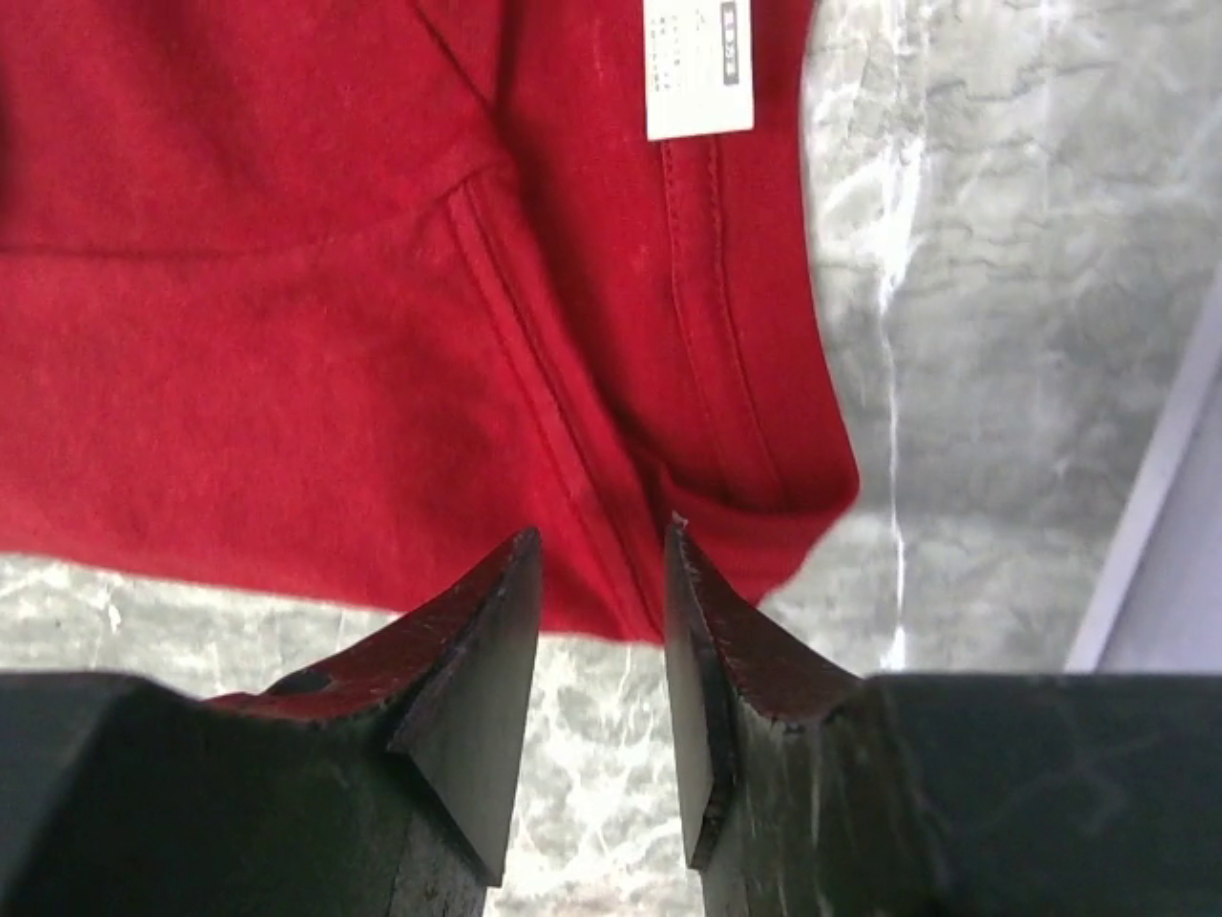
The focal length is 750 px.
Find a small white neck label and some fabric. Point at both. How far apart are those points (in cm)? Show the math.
Small white neck label: pixel (697, 39), depth ≈ 12.3 cm
Fabric: pixel (367, 295), depth ≈ 15.0 cm
Difference in the image plane ≈ 7.3 cm
Depth difference = 15.0 - 12.3 = 2.7 cm
Distance = sqrt(difference in the image plane^2 + depth difference^2) = sqrt(7.3^2 + 2.7^2) = 7.8 cm
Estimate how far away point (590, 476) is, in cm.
16.4
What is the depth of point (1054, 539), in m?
0.165
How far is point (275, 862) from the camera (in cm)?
5.1
